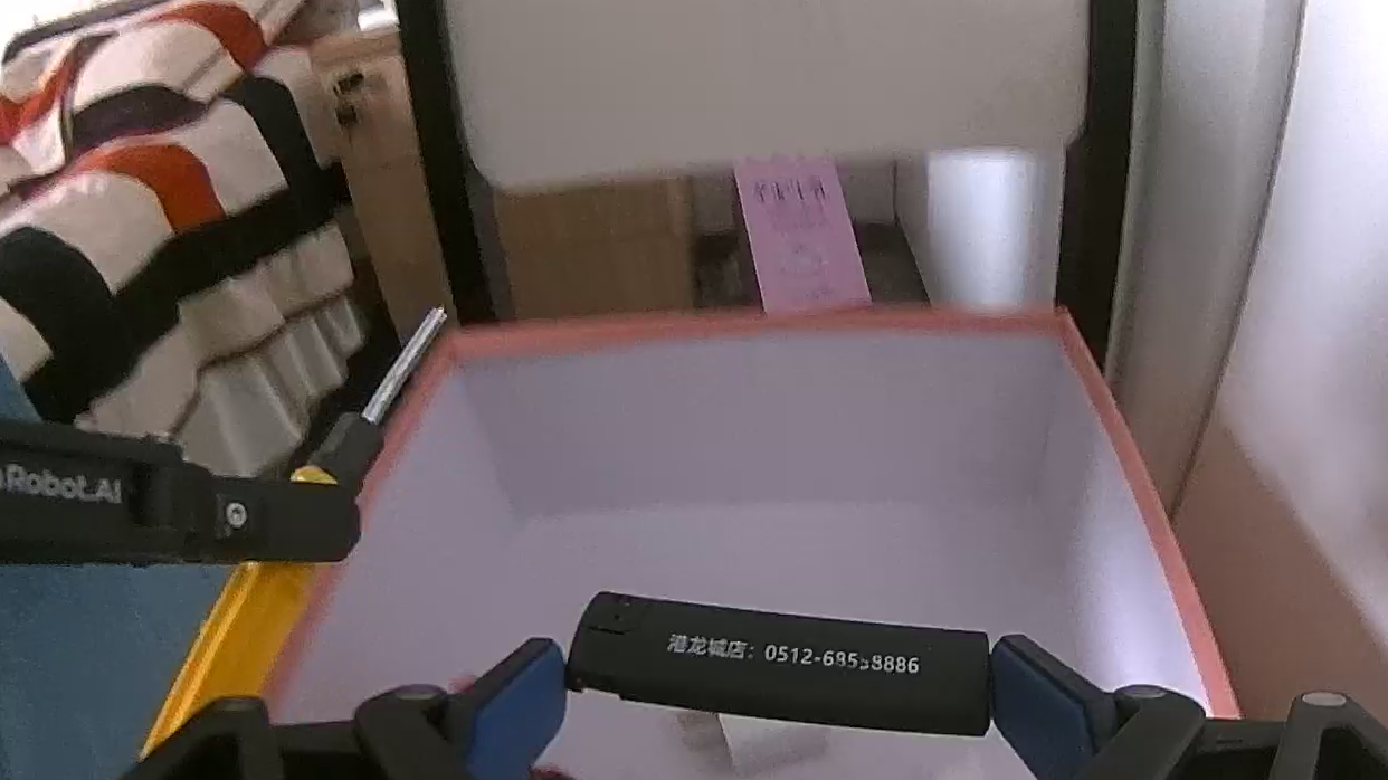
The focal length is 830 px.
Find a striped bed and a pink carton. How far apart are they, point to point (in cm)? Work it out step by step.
Striped bed: at (135, 144), depth ≈ 65.3 cm
Pink carton: at (800, 234), depth ≈ 121.4 cm
Gap across the image ≈ 73.1 cm
Depth gap = 121.4 - 65.3 = 56.1 cm
Total distance = √(gap across the image² + depth gap²) = √(73.1² + 56.1²) = 92.1 cm
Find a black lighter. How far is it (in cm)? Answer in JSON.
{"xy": [778, 666], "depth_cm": 14.8}
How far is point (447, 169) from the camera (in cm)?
36.2
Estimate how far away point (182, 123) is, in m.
0.715
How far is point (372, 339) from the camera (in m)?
1.099
